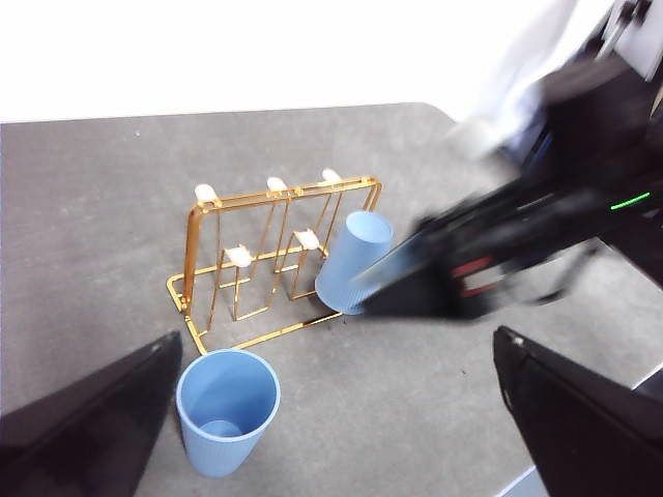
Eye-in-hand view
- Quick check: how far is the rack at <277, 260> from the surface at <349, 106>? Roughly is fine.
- Just about 51cm.
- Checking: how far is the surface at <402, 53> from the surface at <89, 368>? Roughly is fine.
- ~87cm
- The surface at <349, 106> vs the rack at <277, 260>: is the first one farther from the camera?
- Yes.
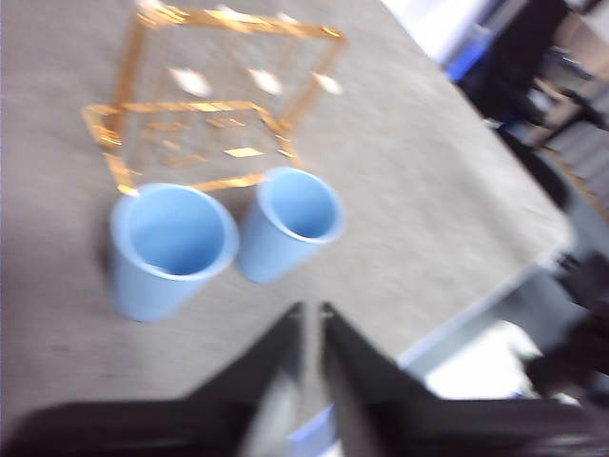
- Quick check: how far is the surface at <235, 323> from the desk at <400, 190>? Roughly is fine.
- Just about 35cm.
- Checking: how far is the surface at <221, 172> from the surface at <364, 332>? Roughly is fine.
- ~25cm
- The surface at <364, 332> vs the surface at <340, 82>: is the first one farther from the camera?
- No.
